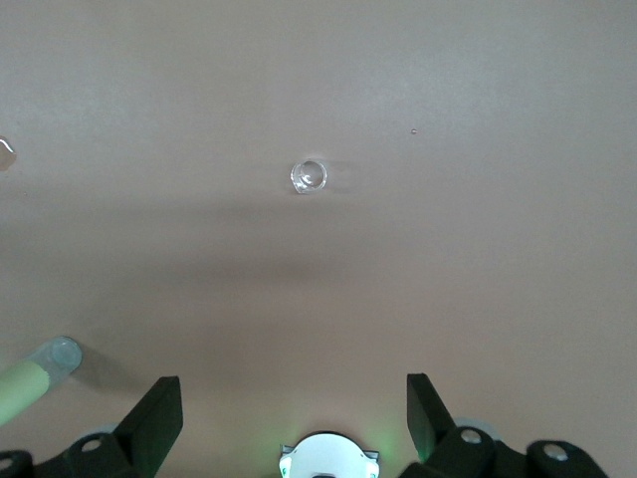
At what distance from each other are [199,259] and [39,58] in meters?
0.399

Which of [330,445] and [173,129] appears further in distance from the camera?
[330,445]

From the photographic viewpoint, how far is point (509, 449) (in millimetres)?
108

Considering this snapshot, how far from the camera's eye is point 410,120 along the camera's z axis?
57.6cm

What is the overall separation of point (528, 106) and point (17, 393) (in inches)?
35.16

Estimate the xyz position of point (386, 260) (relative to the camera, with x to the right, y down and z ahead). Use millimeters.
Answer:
(108, 33, 633)

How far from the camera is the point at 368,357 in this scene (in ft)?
2.229

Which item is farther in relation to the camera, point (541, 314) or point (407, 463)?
point (407, 463)

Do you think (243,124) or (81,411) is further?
(81,411)

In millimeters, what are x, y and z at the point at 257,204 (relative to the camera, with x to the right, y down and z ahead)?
(-103, -58, 626)

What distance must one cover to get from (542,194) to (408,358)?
1.131ft

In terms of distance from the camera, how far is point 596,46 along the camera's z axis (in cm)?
53.4

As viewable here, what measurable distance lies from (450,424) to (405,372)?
0.605 metres

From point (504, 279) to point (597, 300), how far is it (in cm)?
15.6

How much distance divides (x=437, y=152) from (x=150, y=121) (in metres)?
0.451

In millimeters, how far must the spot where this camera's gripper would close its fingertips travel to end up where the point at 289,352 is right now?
546

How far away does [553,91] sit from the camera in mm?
551

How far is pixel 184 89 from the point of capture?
1.937 ft

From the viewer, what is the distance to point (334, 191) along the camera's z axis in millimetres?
611

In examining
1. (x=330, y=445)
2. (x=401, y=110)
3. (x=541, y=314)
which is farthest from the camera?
(x=330, y=445)

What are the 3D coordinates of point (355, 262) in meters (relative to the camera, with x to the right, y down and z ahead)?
(0.058, 0.036, 0.638)

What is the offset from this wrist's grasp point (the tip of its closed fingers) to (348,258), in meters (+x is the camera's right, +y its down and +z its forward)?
(0.057, -0.030, 0.473)

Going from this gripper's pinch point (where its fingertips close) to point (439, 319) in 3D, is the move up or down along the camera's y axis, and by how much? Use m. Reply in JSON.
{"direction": "down", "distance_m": 0.073}

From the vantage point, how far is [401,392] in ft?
2.271

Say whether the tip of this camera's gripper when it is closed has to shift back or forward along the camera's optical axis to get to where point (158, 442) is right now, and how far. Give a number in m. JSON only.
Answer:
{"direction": "back", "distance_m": 0.034}

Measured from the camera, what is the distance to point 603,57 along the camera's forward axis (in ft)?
1.760

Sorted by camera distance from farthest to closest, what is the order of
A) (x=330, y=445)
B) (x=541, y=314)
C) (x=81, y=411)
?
1. (x=81, y=411)
2. (x=330, y=445)
3. (x=541, y=314)
